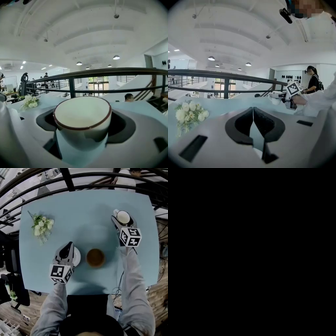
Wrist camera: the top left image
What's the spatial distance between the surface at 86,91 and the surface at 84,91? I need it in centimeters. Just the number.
3.3
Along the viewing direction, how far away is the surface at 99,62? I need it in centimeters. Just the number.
535.2
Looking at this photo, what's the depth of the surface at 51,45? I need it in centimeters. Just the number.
254.6
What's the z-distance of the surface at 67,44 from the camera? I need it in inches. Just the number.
115.9
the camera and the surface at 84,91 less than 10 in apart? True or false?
False.
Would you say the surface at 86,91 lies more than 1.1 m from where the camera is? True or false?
False.
